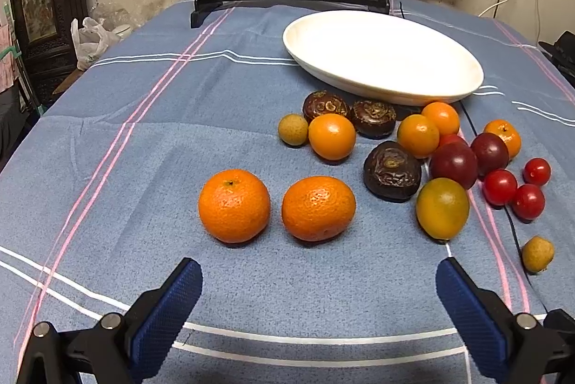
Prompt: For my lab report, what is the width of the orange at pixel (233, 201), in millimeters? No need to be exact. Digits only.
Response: 43

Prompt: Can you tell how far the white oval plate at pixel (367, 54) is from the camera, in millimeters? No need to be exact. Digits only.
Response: 353

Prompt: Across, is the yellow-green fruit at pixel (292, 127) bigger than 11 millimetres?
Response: yes

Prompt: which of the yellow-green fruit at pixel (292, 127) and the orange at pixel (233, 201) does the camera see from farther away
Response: yellow-green fruit

